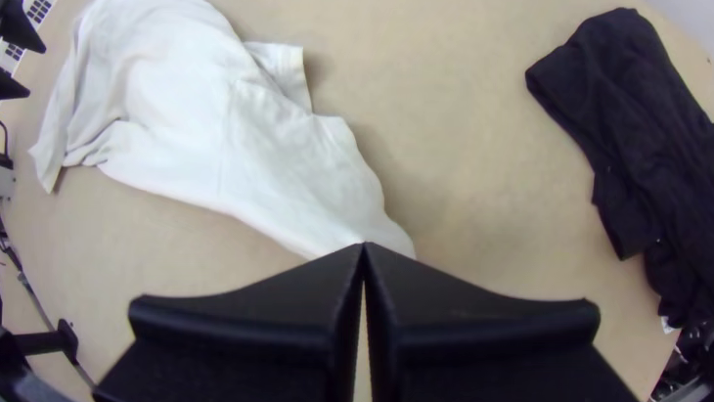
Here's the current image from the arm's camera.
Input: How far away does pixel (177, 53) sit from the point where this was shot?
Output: 28.1 centimetres
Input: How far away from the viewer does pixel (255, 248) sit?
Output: 27.3 centimetres
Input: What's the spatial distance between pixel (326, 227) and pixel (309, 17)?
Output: 21.7 centimetres
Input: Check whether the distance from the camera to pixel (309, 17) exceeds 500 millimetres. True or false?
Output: false
